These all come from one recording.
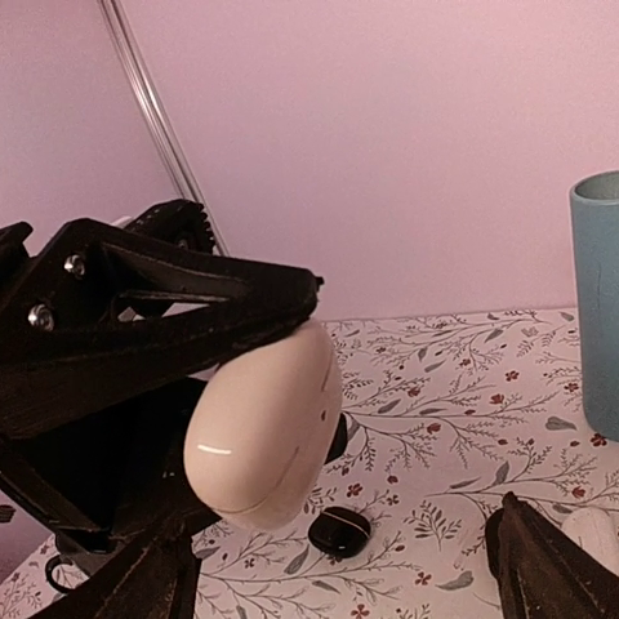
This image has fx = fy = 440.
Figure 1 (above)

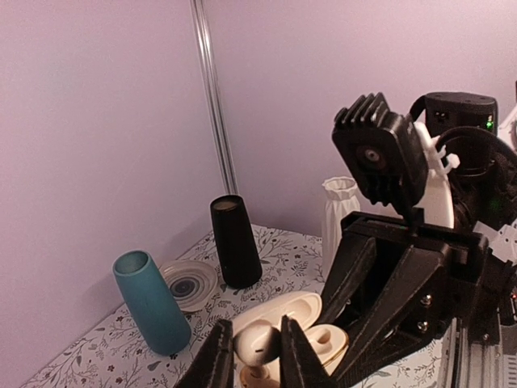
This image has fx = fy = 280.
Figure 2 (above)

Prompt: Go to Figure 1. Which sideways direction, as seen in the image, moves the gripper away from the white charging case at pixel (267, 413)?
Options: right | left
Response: right

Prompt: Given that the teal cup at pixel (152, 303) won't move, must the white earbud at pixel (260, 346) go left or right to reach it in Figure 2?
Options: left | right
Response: left

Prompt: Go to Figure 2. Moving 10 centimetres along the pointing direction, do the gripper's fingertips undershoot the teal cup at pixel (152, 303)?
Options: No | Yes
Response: Yes

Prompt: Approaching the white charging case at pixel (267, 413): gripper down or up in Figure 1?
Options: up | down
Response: up

